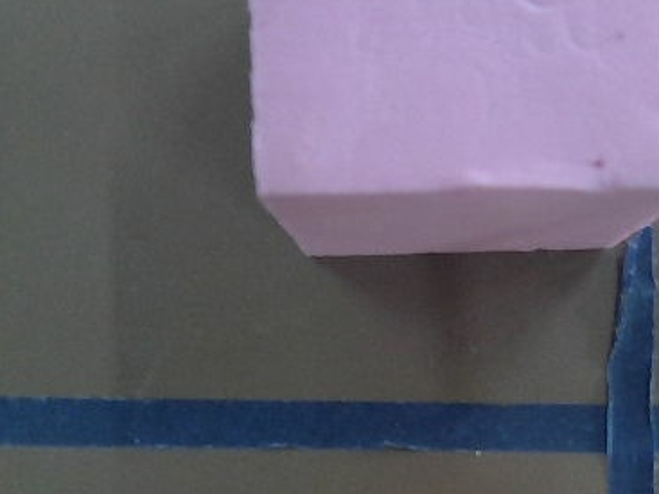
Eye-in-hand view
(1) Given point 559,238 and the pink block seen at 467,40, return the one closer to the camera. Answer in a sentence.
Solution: Of point 559,238 and the pink block seen at 467,40, the one in front from the camera's view is the pink block seen at 467,40.
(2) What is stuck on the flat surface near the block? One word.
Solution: Tape
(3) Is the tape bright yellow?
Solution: No, it's blue.
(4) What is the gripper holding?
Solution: No gripper is visible in the photo, so I can't see it holding anything.
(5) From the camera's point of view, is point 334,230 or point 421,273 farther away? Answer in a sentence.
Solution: Between point 421,273 and point 334,230, the object deeper in the scene is point 421,273.
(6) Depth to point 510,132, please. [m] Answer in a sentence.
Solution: Measured from the camera, point 510,132 is 0.114 m away.
